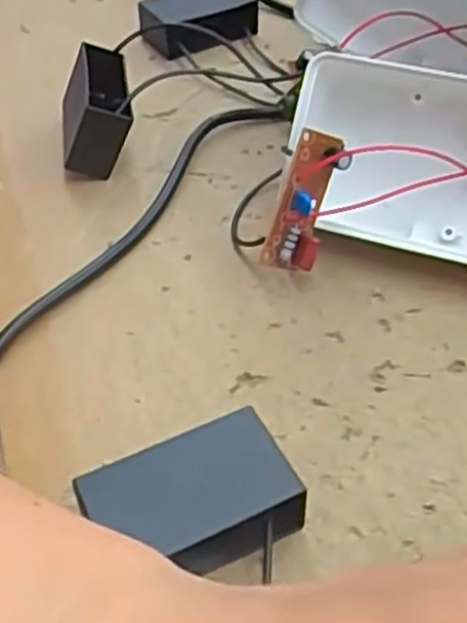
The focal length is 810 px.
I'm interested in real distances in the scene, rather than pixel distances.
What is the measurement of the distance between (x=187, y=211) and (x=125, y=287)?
0.140 feet

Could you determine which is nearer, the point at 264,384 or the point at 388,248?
the point at 264,384

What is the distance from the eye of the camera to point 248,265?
0.27 metres

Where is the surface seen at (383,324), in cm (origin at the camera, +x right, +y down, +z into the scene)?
(4.6, 0.4, 25.0)

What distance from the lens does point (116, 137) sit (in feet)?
0.95

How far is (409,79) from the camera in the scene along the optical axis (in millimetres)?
267

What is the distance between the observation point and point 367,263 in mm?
264

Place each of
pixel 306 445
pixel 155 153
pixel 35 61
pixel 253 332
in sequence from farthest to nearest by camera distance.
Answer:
1. pixel 35 61
2. pixel 155 153
3. pixel 253 332
4. pixel 306 445

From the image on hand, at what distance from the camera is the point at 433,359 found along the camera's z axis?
0.790 ft

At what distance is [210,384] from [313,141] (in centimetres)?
8.1

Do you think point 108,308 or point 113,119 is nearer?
point 108,308

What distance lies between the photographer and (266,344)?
0.809 feet

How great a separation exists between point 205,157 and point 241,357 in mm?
101

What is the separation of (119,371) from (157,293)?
33mm

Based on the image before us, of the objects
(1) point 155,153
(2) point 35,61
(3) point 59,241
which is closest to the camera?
(3) point 59,241

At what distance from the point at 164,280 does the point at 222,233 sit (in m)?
0.03

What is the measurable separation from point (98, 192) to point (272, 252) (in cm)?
8.1

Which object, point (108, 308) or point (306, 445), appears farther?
point (108, 308)

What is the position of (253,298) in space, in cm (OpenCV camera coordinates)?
(0.6, -0.4, 26.0)

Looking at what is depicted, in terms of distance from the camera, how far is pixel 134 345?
0.25m

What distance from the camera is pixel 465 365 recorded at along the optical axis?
23.8cm

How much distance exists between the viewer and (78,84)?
31.6cm

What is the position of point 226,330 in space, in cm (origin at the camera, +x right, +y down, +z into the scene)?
(-0.2, 0.6, 25.0)
